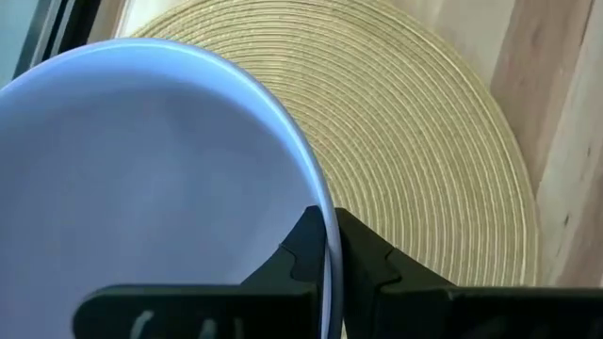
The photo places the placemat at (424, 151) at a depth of 7.9 in.
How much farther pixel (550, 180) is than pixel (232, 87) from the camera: 3.1 in.
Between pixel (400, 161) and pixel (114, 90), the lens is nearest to pixel (114, 90).
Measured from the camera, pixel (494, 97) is 7.8 in away.
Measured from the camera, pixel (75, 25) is 10.1 in away.
